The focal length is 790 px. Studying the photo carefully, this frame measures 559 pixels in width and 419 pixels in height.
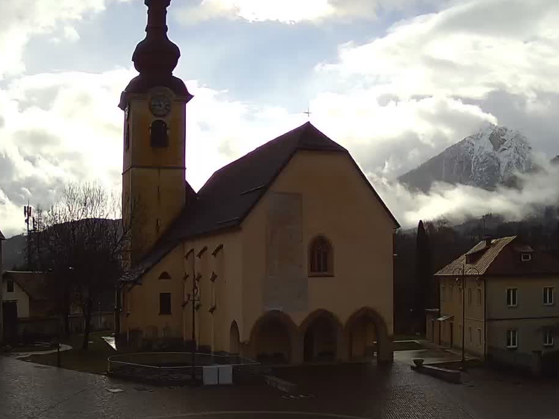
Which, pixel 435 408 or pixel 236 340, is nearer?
pixel 435 408

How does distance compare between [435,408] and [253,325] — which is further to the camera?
[253,325]

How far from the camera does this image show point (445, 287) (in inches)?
2140

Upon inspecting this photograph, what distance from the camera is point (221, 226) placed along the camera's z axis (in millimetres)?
39402

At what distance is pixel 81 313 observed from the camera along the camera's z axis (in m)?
67.6

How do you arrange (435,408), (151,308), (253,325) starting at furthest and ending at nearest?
(151,308), (253,325), (435,408)

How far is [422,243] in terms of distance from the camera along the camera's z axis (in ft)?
229

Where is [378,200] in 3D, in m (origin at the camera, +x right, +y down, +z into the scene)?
(5.03, -0.47, 39.91)

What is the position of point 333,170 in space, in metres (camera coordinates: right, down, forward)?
(2.66, -1.94, 39.08)

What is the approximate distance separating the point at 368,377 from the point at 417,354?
13.4 metres

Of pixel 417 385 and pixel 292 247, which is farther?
pixel 292 247

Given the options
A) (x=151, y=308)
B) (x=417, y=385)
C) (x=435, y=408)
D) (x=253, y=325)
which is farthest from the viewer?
(x=151, y=308)

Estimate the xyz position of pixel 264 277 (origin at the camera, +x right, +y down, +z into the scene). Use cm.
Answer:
(-72, 323, 3734)

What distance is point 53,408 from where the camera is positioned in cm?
2533

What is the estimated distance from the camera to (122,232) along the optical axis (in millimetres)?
54351

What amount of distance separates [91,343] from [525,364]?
2818 cm

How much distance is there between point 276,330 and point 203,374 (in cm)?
821

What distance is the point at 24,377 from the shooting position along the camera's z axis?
1302 inches

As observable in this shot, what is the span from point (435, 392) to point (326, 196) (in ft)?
42.5

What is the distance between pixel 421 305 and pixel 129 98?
31190mm

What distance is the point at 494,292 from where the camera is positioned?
45.2 metres

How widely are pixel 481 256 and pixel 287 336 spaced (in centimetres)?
1719

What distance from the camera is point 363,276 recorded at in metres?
39.1
